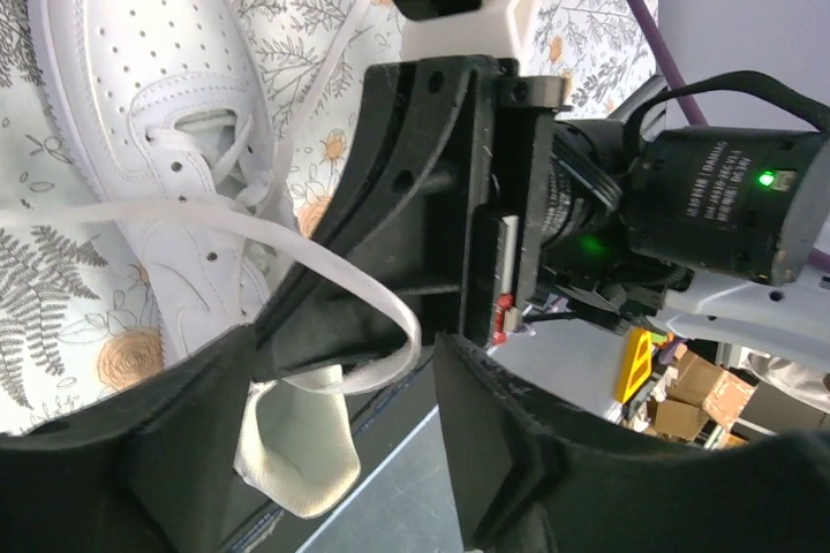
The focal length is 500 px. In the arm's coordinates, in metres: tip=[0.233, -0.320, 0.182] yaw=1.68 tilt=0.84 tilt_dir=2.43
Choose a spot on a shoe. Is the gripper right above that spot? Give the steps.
Shoe: at (144, 62)
Spot straight below the gripper: (229, 278)
Error right in the image ≈ -0.014 m
Error up in the image ≈ 0.083 m
Image right, in the arm's axes = (cos(yaw), sin(yaw)) = (cos(1.68), sin(1.68)) = (-0.109, 0.994)
Image up, in the arm's axes = (-sin(yaw), cos(yaw)) = (-0.994, -0.109)
Move = error right × image right + error up × image up = -0.014 × (-0.109, 0.994) + 0.083 × (-0.994, -0.109) = (-0.081, -0.023) m
Goal = tip + move = (0.233, -0.320) + (-0.081, -0.023) = (0.152, -0.343) m
Distance to move = √((-0.081)² + (-0.023)²) = 0.084 m
Lined up (within 0.02 m)? 0.084 ≥ 0.02, so no
